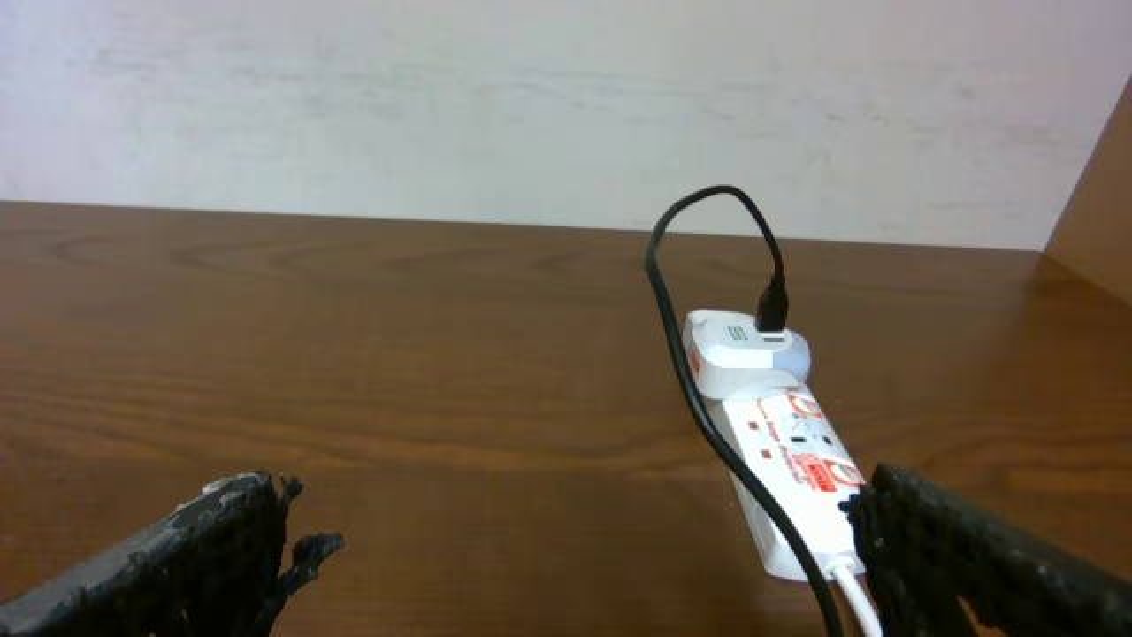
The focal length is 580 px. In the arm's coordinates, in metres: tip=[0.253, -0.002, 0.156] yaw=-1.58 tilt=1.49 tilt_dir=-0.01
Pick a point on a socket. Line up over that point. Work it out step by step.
Socket: pixel (779, 443)
Going straight down, the gripper lands: below the image
Offset right in the image ~ 0.122 m
Offset up in the image ~ 0.173 m
Image right, in the arm's axes = (cos(yaw), sin(yaw)) = (cos(-1.58), sin(-1.58)) = (-0.009, -1.000)
Image up, in the arm's axes = (-sin(yaw), cos(yaw)) = (1.000, -0.009)
Move = offset right * image right + offset up * image up = 0.122 * (-0.009, -1.000) + 0.173 * (1.000, -0.009) = (0.172, -0.124) m
Target = tip + move = (0.253, -0.002) + (0.172, -0.124) = (0.425, -0.126) m
Length of the move = sqrt(0.172**2 + (-0.124)**2) = 0.212 m
Already lined up (within 0.02 m)? 0.212 >= 0.02, so no
